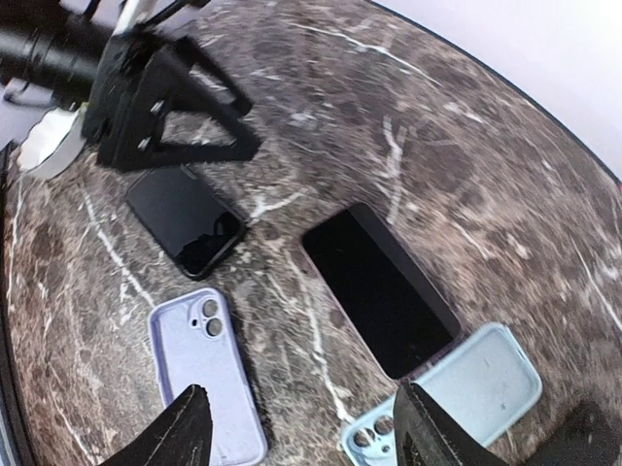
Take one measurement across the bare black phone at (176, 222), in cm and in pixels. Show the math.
True size ≈ 7.5 cm
Opposite edges: (157, 242), (211, 188)
Size in the image = √((211 − 157)² + (242 − 188)²) = 76 px
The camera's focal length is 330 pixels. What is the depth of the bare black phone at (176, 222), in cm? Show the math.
Distance from the camera = focal length × true size / size in the image = 330 × 7.5 / 76 = 32.6 cm
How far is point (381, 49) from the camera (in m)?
0.390
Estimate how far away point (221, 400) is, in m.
0.237
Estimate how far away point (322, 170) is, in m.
0.319
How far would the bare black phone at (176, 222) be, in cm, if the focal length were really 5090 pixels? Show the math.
Distance from the camera = focal length × true size / size in the image = 5090 × 7.5 / 76 = 502.3 cm
